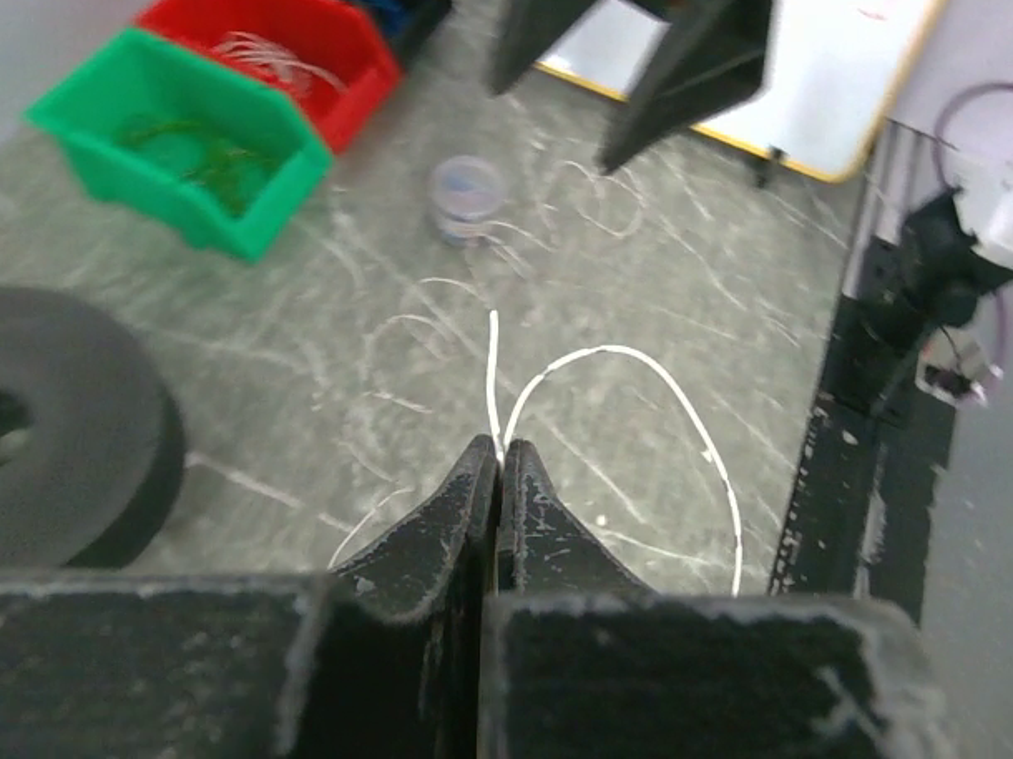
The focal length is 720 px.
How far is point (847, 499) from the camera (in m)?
0.576
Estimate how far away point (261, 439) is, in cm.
51.4
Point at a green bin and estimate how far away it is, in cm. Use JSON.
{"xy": [143, 90], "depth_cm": 59.7}
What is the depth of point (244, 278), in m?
0.571
